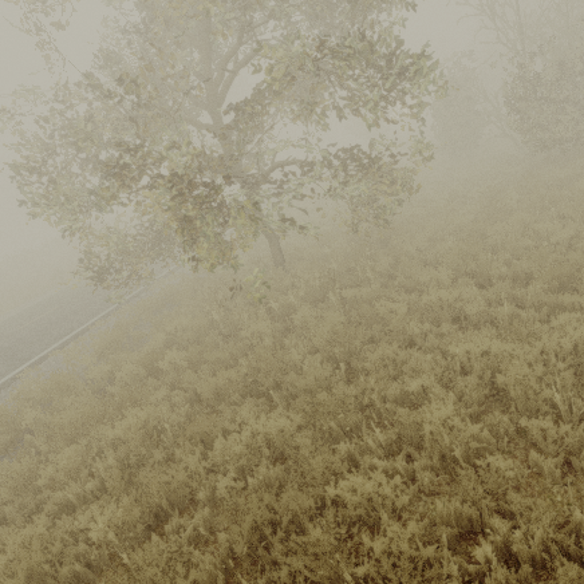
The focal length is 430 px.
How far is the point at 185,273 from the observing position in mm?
15652

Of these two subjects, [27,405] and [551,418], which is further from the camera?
[27,405]

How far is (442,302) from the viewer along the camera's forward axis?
774 cm

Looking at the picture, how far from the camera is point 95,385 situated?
9.21 m

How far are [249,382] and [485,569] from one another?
4.45 meters

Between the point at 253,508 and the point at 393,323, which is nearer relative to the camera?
the point at 253,508

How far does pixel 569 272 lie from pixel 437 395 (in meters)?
3.51

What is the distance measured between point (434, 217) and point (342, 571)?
11375 millimetres

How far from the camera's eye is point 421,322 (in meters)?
7.62

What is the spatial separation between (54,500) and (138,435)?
1.31m

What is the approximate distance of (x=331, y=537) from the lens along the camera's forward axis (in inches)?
147

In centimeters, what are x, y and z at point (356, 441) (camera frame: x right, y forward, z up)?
(79, 508, -178)

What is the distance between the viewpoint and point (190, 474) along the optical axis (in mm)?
5622

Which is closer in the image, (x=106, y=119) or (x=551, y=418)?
(x=551, y=418)

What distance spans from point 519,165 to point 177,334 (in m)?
13.4

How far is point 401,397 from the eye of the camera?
5.81 metres

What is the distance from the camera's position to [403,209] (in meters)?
14.9

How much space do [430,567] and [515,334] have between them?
10.8 feet

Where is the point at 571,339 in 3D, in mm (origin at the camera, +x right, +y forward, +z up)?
(3517, 5212, -597)

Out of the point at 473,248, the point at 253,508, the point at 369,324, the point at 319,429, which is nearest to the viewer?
the point at 253,508

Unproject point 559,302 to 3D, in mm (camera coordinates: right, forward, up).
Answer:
(4216, 6537, -158)

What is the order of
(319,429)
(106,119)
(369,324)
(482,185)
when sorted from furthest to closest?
(482,185) → (106,119) → (369,324) → (319,429)
